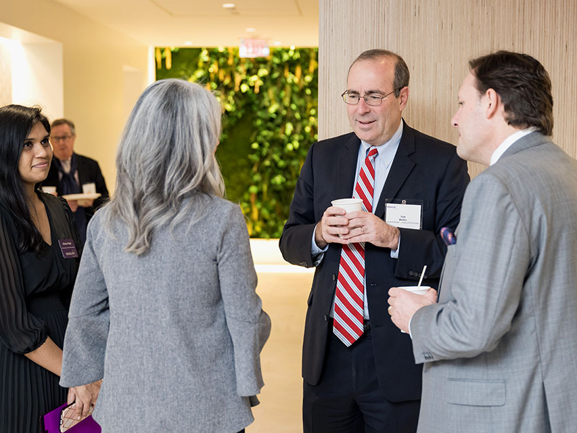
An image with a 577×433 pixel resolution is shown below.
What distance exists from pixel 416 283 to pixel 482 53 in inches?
50.5

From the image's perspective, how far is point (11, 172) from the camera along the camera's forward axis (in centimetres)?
215

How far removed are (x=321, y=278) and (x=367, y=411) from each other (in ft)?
1.53

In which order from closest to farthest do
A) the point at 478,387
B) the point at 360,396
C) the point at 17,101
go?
1. the point at 478,387
2. the point at 360,396
3. the point at 17,101

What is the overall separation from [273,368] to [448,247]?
3.59 meters

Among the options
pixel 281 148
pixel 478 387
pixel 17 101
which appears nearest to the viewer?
pixel 478 387

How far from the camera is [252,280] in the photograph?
59.8 inches

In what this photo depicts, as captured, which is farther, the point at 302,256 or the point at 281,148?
the point at 281,148

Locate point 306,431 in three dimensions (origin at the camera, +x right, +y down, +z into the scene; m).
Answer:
(0.06, 0.76, 2.20)

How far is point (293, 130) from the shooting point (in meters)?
10.4

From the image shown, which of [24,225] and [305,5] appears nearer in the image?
[24,225]

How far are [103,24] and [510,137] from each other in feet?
24.3

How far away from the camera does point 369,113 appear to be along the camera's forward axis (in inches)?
83.2

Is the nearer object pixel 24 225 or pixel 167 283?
pixel 167 283

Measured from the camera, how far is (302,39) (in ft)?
29.6

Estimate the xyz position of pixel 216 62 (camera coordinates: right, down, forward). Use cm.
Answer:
(-125, -265, 1069)

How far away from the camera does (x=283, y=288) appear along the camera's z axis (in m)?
7.79

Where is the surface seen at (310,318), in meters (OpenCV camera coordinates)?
(0.08, 0.36, 2.16)

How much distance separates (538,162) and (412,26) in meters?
1.59

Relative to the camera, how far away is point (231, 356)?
1.52 m

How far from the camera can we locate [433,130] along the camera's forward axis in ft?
9.24

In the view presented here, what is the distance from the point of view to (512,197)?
1317mm

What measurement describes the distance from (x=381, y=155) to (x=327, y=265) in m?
0.43
